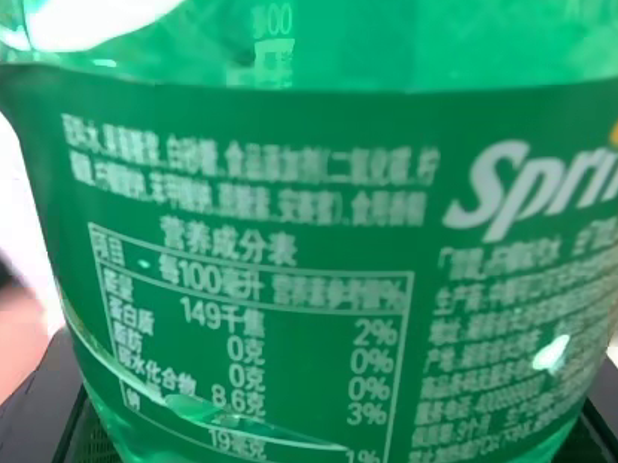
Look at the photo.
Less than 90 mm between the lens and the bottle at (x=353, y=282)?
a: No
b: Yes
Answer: b: Yes
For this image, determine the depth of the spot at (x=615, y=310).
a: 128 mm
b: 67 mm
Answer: b: 67 mm
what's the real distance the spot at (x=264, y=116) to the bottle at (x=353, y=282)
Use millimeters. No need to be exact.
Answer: 18 mm
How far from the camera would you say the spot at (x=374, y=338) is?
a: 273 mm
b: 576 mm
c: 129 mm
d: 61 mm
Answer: d: 61 mm
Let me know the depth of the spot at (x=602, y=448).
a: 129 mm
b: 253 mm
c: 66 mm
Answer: c: 66 mm
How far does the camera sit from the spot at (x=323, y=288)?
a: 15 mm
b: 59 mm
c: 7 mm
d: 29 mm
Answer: b: 59 mm
